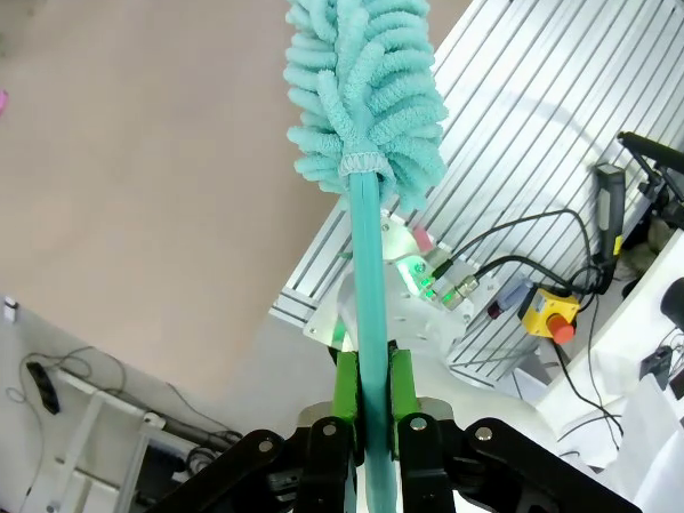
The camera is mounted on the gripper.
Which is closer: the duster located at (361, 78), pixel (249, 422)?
the duster located at (361, 78)
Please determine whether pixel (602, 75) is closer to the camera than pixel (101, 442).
yes
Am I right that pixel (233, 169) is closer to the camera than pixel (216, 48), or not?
no
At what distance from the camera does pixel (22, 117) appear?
35.3 centimeters
